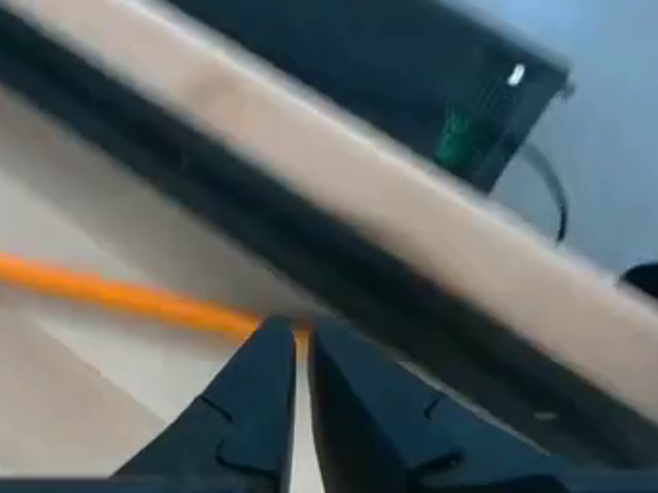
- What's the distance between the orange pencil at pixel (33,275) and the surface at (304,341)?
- 80mm.
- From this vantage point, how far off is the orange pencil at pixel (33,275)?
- 173mm.
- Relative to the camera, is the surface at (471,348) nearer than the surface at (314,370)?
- No.
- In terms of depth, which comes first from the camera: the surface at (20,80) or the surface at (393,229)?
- The surface at (393,229).
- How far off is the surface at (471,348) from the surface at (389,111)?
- 66mm.
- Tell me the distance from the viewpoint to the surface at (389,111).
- 172mm.
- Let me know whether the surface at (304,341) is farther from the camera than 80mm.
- Yes.
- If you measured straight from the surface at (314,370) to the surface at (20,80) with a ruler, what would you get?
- 125mm.
